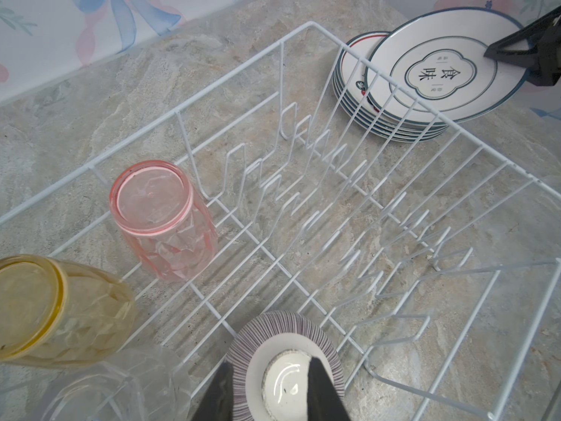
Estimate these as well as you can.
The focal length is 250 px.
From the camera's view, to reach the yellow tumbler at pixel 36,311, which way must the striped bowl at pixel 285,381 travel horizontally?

left

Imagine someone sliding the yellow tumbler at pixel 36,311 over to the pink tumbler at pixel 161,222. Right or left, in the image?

right

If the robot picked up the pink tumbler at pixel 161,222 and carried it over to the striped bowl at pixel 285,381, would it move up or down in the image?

down

